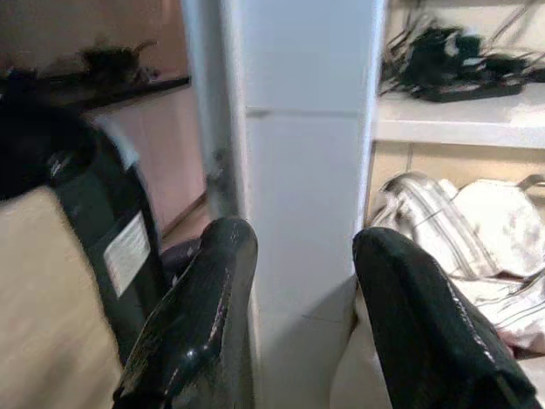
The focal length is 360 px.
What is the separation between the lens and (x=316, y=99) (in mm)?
338

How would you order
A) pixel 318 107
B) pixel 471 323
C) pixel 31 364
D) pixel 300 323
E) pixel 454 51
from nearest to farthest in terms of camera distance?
1. pixel 471 323
2. pixel 31 364
3. pixel 318 107
4. pixel 300 323
5. pixel 454 51

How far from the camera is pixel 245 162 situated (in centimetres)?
38.1

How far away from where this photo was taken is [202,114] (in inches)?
14.09

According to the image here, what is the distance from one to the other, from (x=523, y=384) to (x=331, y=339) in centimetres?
46.1

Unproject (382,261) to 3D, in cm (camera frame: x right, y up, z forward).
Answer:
(2.6, -1.3, 8.2)

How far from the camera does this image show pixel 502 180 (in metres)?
0.540

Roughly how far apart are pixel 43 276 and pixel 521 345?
407mm

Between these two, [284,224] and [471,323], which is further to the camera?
[284,224]

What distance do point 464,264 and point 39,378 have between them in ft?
1.436

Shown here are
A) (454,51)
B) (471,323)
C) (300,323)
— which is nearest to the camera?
(471,323)

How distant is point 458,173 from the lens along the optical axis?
1.806 feet

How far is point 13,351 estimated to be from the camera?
19.2 cm

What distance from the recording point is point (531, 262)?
43.6 centimetres

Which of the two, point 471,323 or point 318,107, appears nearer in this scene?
point 471,323

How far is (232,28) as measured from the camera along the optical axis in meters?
0.316

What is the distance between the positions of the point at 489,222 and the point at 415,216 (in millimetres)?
112

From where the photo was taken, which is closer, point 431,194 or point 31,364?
point 31,364

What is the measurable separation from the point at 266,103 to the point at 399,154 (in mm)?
300

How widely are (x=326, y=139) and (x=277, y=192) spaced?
3.25 inches

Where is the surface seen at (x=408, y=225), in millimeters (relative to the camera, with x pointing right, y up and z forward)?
(162, -25, 421)

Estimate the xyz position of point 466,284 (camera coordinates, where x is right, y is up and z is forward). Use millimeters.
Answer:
(233, -96, 421)

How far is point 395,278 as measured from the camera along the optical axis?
0.073m
